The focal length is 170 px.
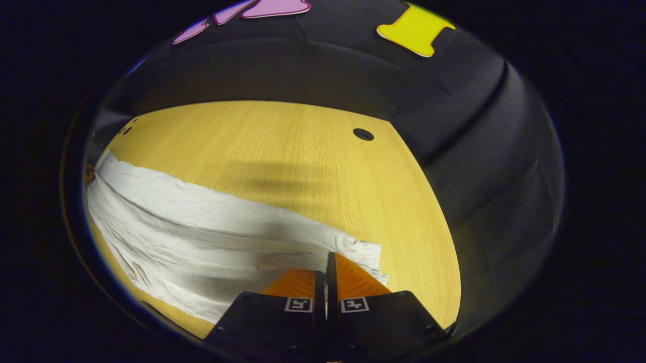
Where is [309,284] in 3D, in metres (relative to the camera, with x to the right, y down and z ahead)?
(-0.010, 0.072, 0.085)

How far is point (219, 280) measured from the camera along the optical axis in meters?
0.106

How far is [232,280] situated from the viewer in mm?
112

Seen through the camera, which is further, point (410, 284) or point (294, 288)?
point (410, 284)

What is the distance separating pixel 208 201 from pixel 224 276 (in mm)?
99

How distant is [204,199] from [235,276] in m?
0.107

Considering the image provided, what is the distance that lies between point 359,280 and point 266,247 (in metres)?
0.098

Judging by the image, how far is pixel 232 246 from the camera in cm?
13.4

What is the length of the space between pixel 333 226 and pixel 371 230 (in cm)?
5.6

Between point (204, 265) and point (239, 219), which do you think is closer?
point (204, 265)

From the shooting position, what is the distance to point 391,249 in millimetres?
196

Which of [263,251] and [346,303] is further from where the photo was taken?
[263,251]

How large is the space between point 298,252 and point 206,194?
133 mm

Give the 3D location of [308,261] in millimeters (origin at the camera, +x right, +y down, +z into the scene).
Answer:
(-15, 85, 142)

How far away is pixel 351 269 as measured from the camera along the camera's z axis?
0.345 ft

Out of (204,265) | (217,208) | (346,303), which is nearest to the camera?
(346,303)

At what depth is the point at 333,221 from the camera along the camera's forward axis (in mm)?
206

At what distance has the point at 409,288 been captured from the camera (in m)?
0.158

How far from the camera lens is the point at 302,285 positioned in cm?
8.5

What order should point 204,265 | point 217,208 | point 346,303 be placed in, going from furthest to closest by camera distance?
point 217,208 → point 204,265 → point 346,303

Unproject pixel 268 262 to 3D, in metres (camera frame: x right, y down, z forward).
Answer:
(-0.054, 0.085, 0.133)

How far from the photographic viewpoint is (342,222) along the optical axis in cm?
20.8

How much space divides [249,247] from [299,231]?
0.058m
